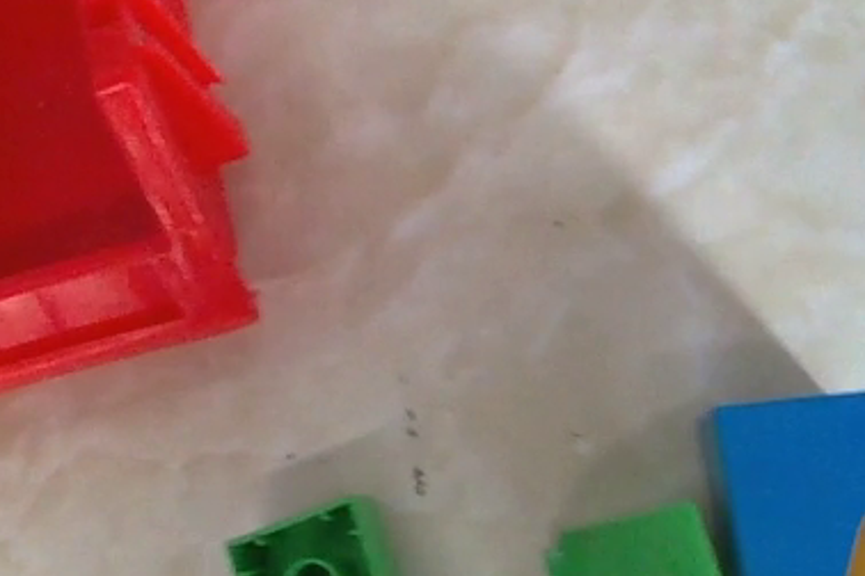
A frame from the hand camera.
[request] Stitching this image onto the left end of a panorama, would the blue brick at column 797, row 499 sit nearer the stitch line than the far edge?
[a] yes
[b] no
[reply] [a] yes
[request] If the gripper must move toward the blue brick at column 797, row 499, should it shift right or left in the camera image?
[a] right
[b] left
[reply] [a] right
